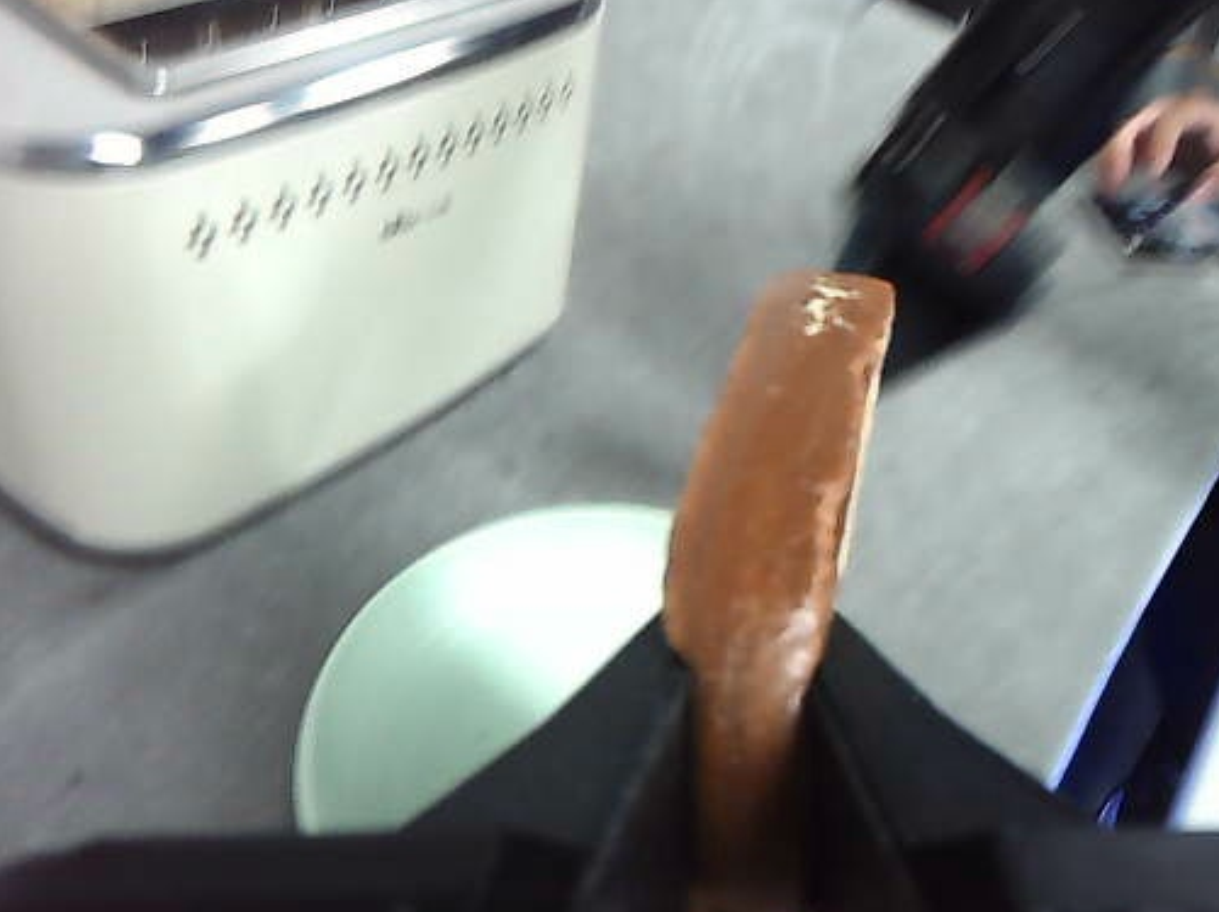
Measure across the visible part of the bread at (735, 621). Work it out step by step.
Real span ~ 1.6 cm
Edges: (662, 611), (828, 634)
Span in pixels = sqrt((828 - 662)**2 + (634 - 611)**2) = 168 px
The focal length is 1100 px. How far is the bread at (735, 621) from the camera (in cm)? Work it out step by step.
Depth = focal length * real span / span in pixels = 1100 * 1.6 / 168 = 10.5 cm
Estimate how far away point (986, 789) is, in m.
0.084
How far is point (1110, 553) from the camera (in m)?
0.522
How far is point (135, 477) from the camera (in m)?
0.374
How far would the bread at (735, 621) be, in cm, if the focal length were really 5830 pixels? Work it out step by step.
Depth = focal length * real span / span in pixels = 5830 * 1.6 / 168 = 55.5 cm
